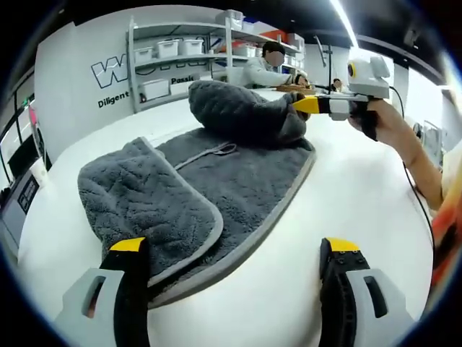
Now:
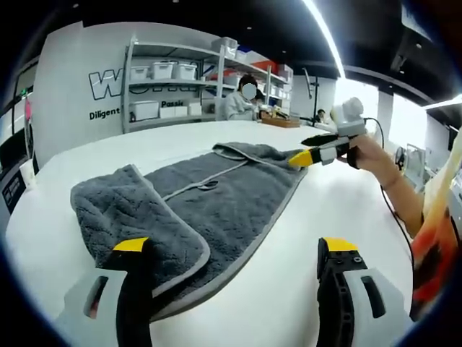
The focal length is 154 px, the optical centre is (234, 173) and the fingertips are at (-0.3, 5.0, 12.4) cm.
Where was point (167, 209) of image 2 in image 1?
[178, 178]
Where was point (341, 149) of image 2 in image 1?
[356, 105]
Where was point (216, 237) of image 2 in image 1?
[234, 204]
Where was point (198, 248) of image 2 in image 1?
[209, 222]
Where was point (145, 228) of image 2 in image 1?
[153, 202]
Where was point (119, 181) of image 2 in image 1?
[127, 154]
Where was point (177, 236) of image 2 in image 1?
[187, 209]
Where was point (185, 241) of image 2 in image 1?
[194, 215]
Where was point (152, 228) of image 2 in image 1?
[161, 201]
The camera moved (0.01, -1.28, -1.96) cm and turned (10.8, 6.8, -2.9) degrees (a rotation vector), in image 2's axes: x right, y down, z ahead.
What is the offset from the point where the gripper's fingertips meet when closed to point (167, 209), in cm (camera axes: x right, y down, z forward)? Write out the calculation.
In image 1: (178, 178)
Lens distortion: too large to triangulate
Estimated depth ≈ 18.1 cm
Right of the camera ≈ -8.6 cm
Down from the camera ≈ 4.6 cm
Offset = (right, down, depth) − fingertips = (-8.6, 4.6, 18.1) − (-0.3, 5.0, 12.4) = (-8.3, -0.4, 5.7) cm
Would the fingertips close on that exact spot? no
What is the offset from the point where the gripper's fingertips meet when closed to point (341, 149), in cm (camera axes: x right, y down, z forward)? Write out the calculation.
In image 1: (356, 105)
Lens distortion: too large to triangulate
Estimated depth ≈ 24.5 cm
Right of the camera ≈ 20.9 cm
Down from the camera ≈ -4.7 cm
Offset = (right, down, depth) − fingertips = (20.9, -4.7, 24.5) − (-0.3, 5.0, 12.4) = (21.2, -9.7, 12.1) cm
Would the fingertips close on that exact spot? no
